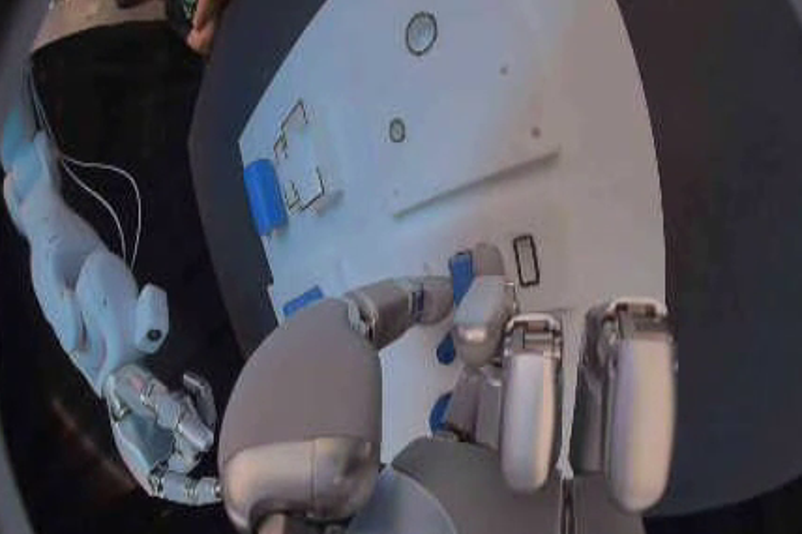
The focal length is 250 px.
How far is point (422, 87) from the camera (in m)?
0.131
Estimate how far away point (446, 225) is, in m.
0.154
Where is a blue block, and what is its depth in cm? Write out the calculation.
Position in the image: (265, 199)
Edge pixels: (255, 162), (273, 227)
Size in pixels = √((273 − 255)² + (227 − 162)²) = 67 px
Real size ≈ 5.8 cm
Depth = focal length × real size / size in pixels = 250 × 5.8 / 67 = 21.6 cm
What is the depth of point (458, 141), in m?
0.132
